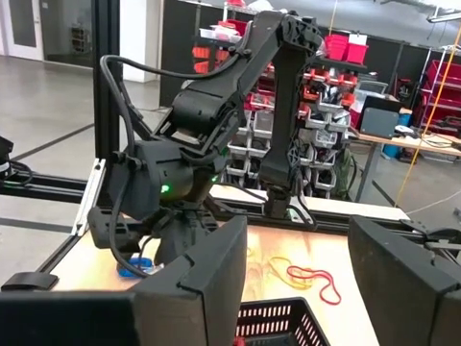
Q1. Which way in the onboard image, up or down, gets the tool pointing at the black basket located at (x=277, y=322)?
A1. down

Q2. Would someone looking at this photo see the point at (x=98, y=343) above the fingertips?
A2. no

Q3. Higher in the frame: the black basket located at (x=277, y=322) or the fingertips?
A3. the fingertips

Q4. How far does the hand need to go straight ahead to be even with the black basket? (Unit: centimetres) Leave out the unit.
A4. 22.3

